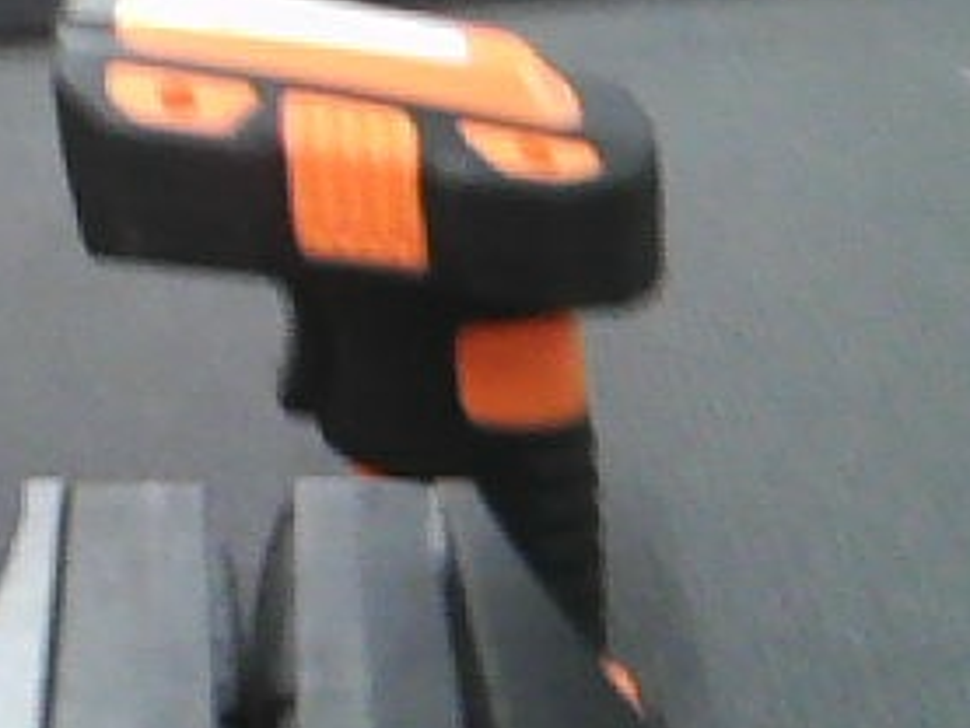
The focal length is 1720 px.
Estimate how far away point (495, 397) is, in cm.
29.5
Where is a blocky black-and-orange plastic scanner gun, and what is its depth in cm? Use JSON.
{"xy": [439, 194], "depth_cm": 26.6}
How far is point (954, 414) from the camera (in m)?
0.482
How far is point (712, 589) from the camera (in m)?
0.424
